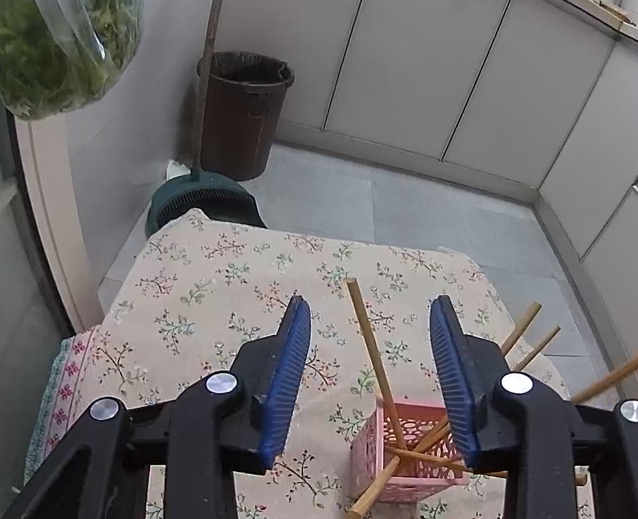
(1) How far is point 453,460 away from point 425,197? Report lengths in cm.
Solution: Roughly 105.6 cm in a straight line.
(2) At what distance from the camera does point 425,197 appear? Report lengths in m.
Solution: Depth: 1.240 m.
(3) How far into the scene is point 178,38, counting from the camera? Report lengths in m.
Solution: Somewhere near 0.789 m.
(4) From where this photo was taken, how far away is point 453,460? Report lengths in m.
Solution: About 0.277 m.
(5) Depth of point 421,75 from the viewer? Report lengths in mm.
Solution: It's roughly 1055 mm from the lens.
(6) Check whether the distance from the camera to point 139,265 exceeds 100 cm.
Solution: no
